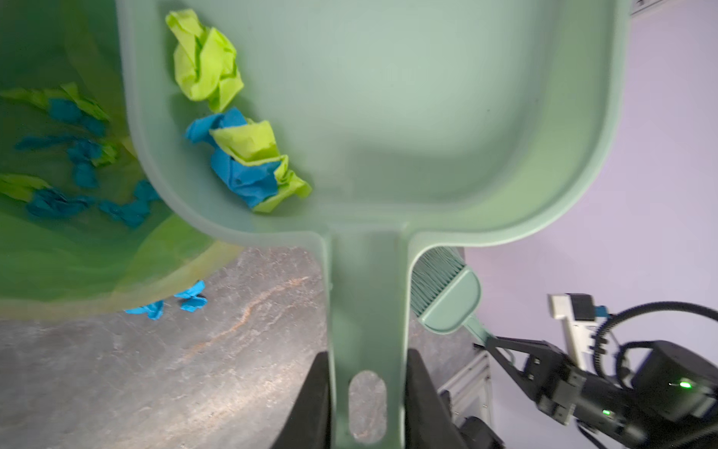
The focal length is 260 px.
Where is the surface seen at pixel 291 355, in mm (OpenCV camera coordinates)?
(-100, 182, 389)

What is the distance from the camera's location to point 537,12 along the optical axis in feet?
0.280

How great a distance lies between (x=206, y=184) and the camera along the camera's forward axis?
9.8 centimetres

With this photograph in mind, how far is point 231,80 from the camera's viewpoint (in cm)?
10.1

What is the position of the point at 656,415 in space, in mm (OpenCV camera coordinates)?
(325, 195, 280)

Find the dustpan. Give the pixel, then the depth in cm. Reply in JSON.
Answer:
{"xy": [407, 114], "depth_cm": 9.8}

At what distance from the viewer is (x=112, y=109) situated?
0.869 ft

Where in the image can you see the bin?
[50, 265]

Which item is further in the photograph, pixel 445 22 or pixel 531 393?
pixel 531 393

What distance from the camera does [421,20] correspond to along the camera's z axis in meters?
0.090

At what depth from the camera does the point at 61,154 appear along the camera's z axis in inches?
9.60

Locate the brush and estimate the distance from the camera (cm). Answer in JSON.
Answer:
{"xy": [447, 297], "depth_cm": 42.0}

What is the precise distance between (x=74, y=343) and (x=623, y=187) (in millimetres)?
915

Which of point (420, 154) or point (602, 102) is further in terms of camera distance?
point (420, 154)

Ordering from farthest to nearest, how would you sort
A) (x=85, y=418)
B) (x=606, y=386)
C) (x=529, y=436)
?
1. (x=529, y=436)
2. (x=606, y=386)
3. (x=85, y=418)

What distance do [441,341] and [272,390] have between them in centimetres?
42.2

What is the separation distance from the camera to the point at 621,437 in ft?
0.978

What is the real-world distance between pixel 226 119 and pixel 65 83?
283 mm

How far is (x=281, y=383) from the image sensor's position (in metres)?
0.376

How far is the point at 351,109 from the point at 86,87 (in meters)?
0.321
